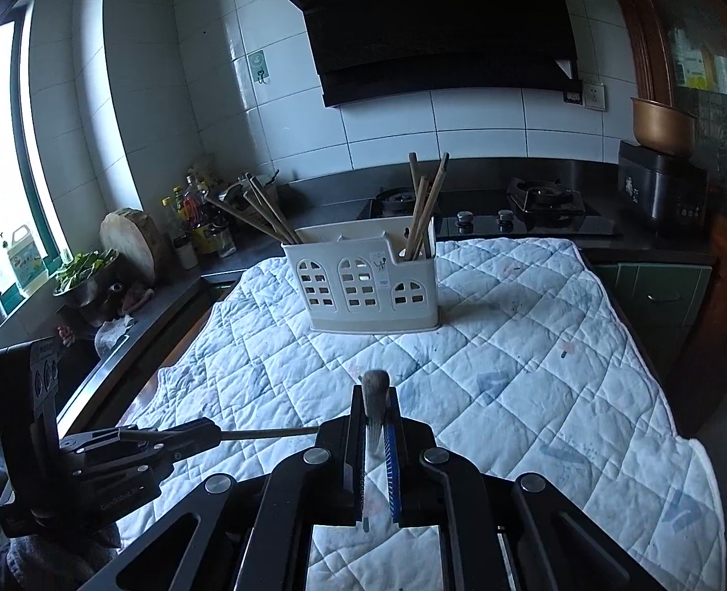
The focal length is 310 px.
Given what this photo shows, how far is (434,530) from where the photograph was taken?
0.202 m

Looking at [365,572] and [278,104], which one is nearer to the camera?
[365,572]

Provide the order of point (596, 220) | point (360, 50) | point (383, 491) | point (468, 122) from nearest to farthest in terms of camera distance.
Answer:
point (383, 491), point (596, 220), point (360, 50), point (468, 122)

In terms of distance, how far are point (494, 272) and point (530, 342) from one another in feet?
0.598

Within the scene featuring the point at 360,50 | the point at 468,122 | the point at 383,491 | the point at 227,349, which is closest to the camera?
the point at 383,491

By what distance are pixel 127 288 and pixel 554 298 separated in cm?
119.9

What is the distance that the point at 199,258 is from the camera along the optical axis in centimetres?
99.5

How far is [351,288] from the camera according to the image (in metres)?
0.407

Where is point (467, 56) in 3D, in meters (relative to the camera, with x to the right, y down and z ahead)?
(0.329, -0.786, 0.764)

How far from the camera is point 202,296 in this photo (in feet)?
2.866

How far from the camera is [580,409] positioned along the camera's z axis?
0.257 metres

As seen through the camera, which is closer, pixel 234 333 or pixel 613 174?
pixel 234 333

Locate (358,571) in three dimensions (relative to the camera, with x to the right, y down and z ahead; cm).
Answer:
(-0.5, 21.9, 17.8)

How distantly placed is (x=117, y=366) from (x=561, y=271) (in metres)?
0.952

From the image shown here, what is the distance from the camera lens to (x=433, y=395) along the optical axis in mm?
328

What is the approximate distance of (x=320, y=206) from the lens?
1.207 meters

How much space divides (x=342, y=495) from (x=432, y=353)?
0.330m

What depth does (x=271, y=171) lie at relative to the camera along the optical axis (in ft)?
3.958

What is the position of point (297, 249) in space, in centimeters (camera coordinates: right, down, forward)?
(-8.5, -6.0, 39.6)

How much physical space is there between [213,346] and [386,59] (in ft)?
3.195

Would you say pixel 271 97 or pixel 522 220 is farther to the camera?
pixel 271 97

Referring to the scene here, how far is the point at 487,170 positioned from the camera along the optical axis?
39.52 inches

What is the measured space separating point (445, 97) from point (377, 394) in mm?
1123
